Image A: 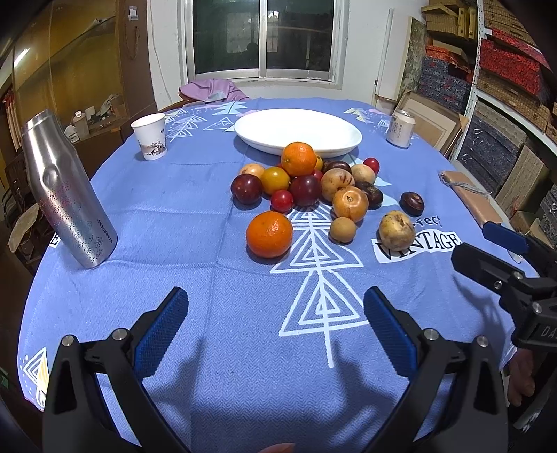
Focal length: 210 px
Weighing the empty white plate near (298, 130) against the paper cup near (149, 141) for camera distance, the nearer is the paper cup.
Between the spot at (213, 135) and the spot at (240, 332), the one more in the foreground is the spot at (240, 332).
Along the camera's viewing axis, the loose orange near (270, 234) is 19.5cm out.
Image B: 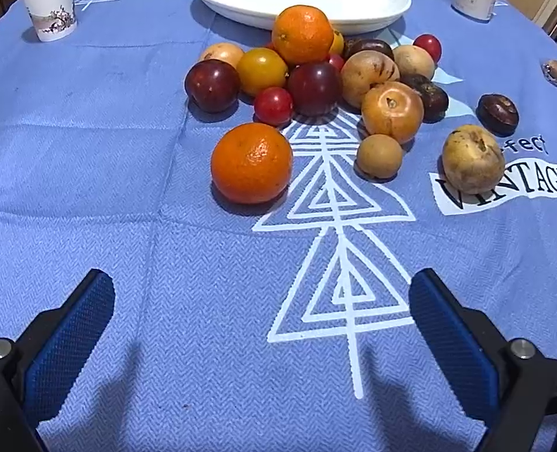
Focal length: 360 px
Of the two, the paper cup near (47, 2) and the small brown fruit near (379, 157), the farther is the paper cup.
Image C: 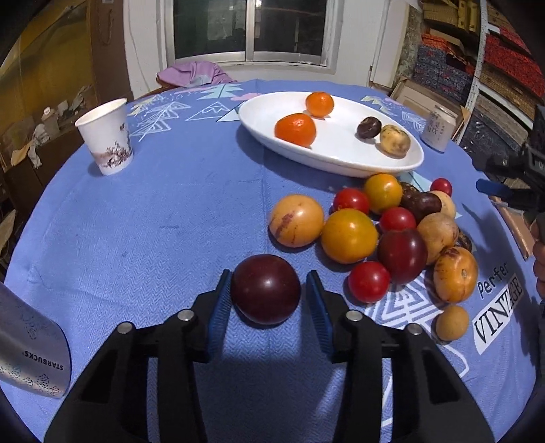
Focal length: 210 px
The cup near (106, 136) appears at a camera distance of 17.1cm.
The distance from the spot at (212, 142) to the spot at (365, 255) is 22.4cm.
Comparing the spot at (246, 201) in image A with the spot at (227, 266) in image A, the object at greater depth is the spot at (246, 201) in image A.
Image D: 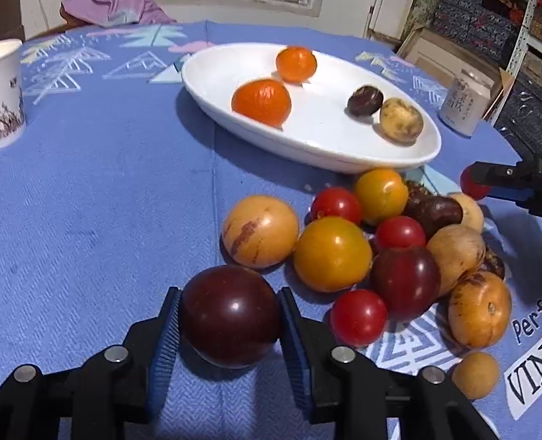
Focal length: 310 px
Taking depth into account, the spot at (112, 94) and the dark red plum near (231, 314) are 27.1cm apart.
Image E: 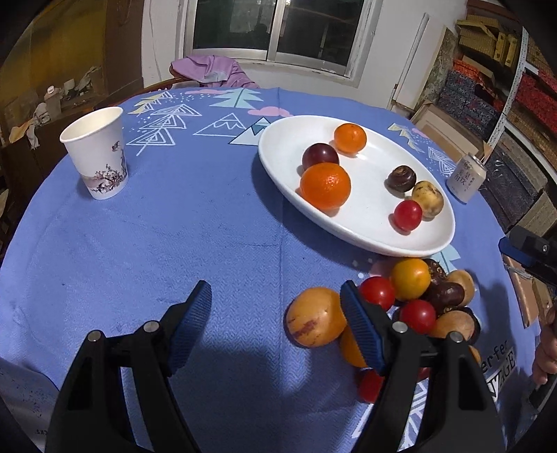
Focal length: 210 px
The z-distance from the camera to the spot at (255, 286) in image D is 10.9cm.
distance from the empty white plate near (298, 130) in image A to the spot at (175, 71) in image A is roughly 131.7cm
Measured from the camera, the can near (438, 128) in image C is 28.1cm away.
